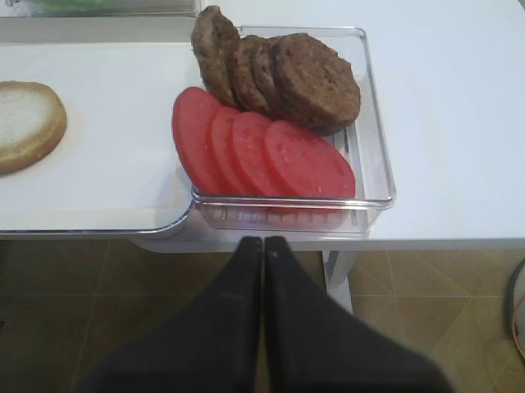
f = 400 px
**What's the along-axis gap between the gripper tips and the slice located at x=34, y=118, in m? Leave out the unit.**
0.229

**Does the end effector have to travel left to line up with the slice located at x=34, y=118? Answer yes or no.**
Yes.

